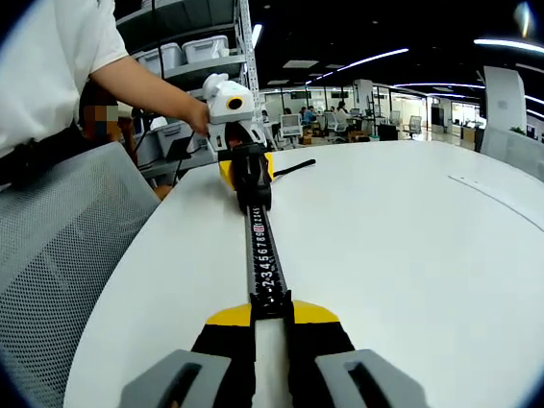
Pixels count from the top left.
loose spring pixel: Not in this picture
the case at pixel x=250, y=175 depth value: 25.1 cm
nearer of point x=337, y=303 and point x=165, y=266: Point x=337, y=303
